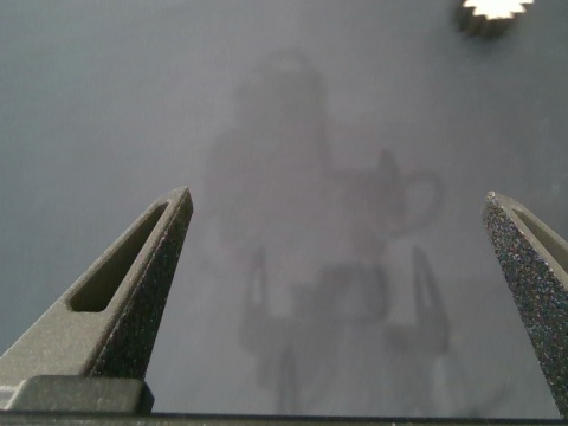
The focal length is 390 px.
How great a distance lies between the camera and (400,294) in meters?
0.244

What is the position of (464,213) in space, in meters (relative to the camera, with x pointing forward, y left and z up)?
(0.245, -0.119, 0.000)

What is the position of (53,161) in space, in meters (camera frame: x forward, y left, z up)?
(0.287, 0.167, 0.037)

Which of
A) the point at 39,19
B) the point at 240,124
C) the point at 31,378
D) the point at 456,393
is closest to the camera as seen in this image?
the point at 31,378

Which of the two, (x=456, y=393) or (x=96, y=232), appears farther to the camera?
(x=96, y=232)

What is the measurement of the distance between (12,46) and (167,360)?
0.867 ft

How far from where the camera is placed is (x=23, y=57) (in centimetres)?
30.1

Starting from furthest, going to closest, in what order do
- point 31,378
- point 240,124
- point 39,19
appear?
point 39,19 → point 240,124 → point 31,378

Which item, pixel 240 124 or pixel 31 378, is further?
pixel 240 124

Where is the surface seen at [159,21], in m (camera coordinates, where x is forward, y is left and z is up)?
(0.291, 0.093, 0.143)

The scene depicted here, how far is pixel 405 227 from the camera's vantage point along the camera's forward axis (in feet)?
0.817

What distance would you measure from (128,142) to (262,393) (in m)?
0.196

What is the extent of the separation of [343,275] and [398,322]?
46 mm

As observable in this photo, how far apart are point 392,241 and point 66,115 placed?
0.252 m

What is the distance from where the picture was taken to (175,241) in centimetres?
11.1

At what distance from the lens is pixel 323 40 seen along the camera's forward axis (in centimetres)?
27.3

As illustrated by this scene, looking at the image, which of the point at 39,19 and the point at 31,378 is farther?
the point at 39,19

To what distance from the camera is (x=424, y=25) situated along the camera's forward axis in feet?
0.867

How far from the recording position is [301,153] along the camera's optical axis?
264 millimetres

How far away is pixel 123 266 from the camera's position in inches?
3.72

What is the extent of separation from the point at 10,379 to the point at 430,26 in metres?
0.294

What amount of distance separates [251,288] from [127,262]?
0.167 meters

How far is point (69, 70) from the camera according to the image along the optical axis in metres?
0.295
